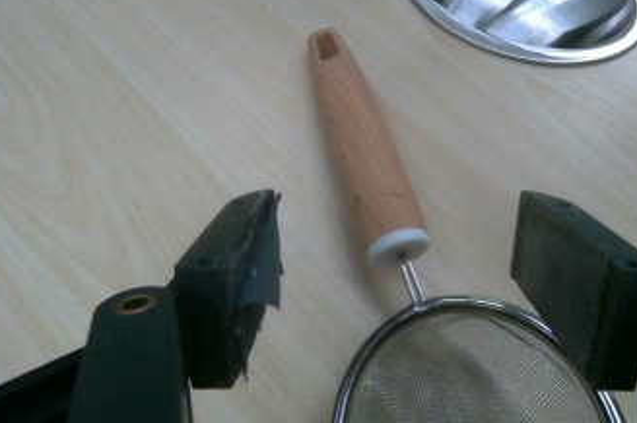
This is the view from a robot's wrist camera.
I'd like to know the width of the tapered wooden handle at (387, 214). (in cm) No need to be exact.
2 cm

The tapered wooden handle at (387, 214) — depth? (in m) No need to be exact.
0.13 m

